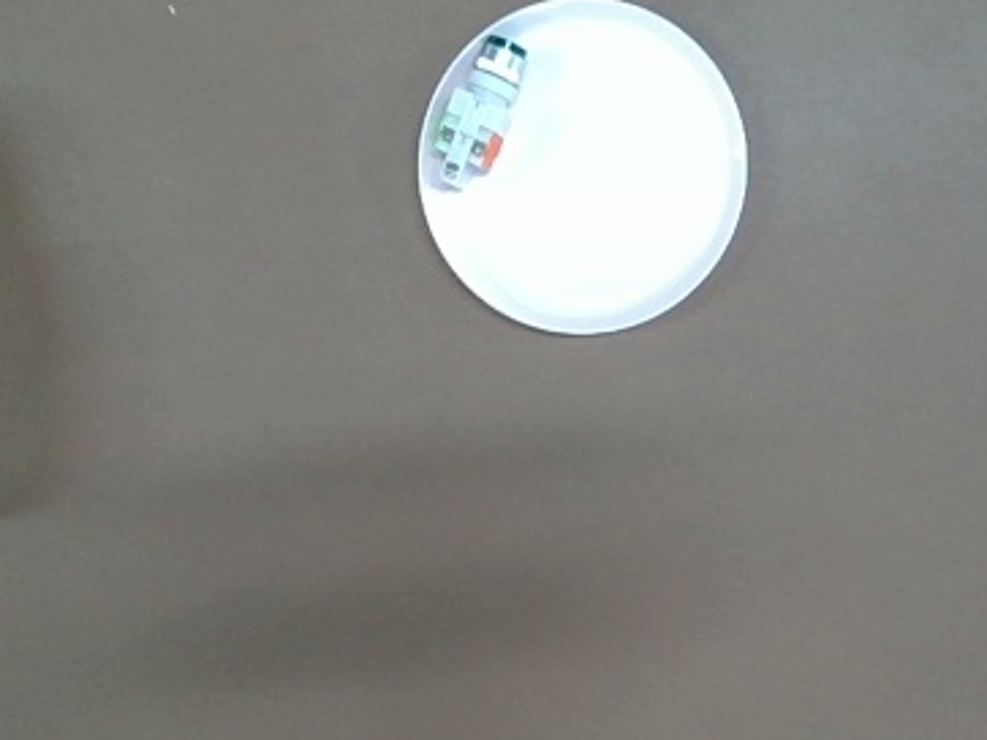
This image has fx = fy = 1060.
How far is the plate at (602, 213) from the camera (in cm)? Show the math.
True span: about 18.3 cm
Edges: (420, 165), (746, 165)
Span in the image = 746 - 420 = 326 px
Depth = focal length * true span / span in the image = 1060 * 18.3 / 326 = 59.5 cm
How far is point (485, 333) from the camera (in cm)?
62.1
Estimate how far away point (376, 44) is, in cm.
59.6
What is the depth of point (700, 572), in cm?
63.9
